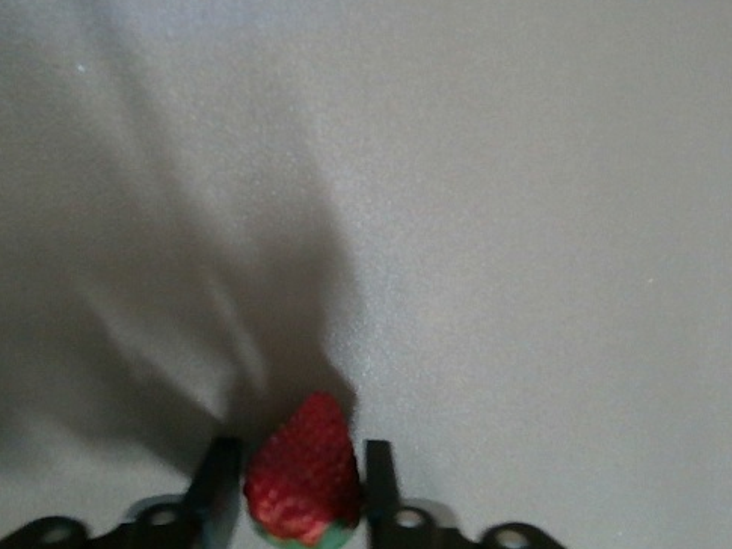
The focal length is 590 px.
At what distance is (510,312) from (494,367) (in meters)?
0.018

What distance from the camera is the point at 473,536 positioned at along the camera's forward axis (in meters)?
0.198

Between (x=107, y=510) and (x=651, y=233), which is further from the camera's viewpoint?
(x=651, y=233)

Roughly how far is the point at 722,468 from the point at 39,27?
0.870 feet

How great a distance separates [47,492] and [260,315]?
0.224 feet

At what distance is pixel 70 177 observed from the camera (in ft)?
0.382

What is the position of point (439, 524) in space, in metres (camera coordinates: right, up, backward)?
(0.015, -0.051, -0.119)

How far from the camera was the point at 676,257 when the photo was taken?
0.596 feet

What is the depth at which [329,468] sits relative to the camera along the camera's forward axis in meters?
0.140

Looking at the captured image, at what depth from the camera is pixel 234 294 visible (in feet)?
0.452

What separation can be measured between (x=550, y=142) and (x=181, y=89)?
0.091 m

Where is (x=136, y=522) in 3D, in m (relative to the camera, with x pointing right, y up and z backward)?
(-0.046, -0.050, -0.114)

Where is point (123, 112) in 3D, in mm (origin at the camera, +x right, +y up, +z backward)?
(-49, 33, -115)

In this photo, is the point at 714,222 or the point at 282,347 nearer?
the point at 282,347

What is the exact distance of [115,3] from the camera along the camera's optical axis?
10.8 cm

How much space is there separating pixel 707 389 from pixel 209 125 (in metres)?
0.192

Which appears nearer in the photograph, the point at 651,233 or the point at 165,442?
the point at 165,442

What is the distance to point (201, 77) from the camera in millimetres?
118

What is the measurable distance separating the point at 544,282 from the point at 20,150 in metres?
0.134

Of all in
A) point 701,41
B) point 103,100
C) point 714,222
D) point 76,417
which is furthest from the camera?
point 714,222

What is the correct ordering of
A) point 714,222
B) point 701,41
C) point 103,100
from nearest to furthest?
point 103,100
point 701,41
point 714,222

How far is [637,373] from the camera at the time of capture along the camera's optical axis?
195 millimetres

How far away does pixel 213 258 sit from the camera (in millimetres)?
133
